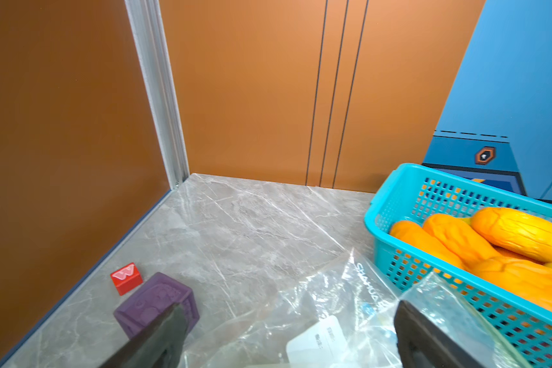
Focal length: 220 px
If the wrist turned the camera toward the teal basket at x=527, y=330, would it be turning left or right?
Right.
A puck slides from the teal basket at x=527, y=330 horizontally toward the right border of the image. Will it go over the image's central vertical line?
No.
